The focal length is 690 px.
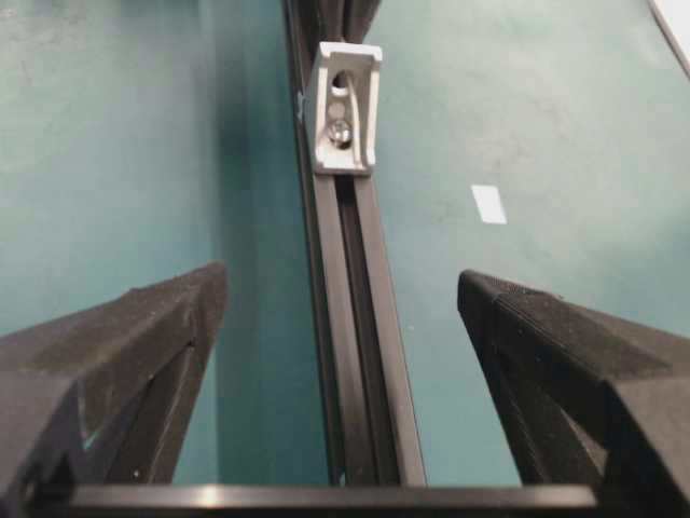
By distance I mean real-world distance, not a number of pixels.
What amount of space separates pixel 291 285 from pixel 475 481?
84 millimetres

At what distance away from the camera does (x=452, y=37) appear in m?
0.322

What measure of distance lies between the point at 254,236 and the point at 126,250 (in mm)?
42

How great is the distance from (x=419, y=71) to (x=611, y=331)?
21.3 centimetres

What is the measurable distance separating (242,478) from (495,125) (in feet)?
0.601

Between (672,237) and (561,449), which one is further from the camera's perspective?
(672,237)

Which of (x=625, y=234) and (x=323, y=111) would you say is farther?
(x=625, y=234)

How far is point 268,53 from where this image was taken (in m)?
0.288

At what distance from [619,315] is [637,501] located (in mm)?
173

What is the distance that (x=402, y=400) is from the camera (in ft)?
0.567

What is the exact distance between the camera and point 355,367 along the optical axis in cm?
17.7

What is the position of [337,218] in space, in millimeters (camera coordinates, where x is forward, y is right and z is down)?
(201, 1, -11)

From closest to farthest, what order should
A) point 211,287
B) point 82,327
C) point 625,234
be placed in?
point 82,327, point 211,287, point 625,234

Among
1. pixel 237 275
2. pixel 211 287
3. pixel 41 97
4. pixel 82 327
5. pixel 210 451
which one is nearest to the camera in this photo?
pixel 82 327

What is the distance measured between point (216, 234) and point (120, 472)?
0.119 m

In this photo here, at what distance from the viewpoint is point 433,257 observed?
9.72 inches

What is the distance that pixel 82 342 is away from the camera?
0.102 meters

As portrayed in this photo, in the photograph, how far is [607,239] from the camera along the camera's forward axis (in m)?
0.270

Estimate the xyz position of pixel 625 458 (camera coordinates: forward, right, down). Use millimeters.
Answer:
(92, 40, 28)

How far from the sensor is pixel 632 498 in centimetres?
9.1

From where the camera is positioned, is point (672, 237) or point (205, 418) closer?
point (205, 418)

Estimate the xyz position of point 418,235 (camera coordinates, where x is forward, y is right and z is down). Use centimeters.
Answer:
(25.1, 3.1, -0.7)

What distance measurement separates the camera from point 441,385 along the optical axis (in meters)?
0.219
